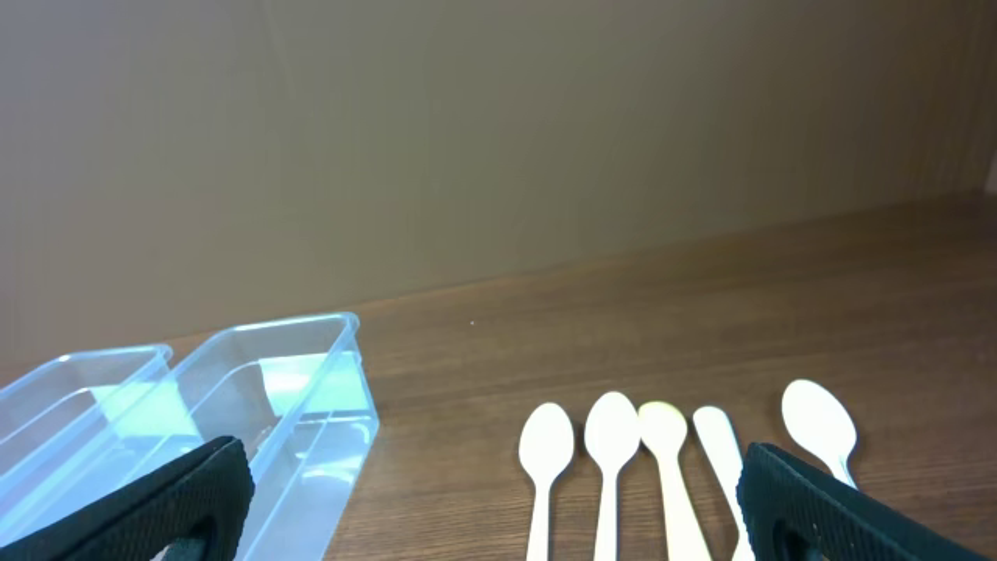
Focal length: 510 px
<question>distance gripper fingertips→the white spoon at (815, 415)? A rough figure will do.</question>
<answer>303 millimetres.</answer>
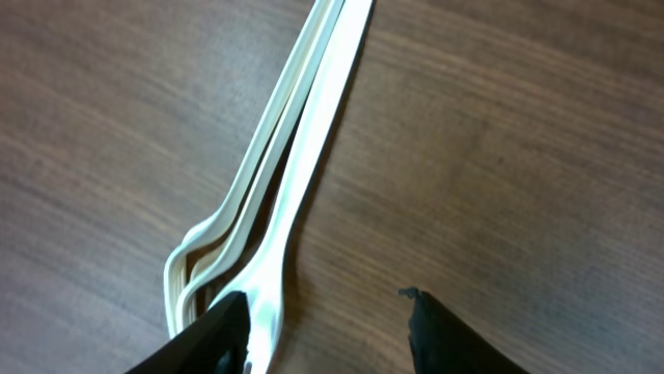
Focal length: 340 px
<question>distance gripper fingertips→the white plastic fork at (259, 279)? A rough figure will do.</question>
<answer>43 millimetres.</answer>
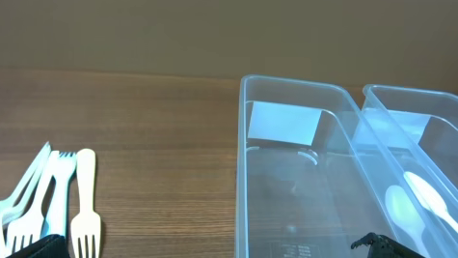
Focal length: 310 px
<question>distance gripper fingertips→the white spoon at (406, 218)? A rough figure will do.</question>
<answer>274 millimetres.</answer>
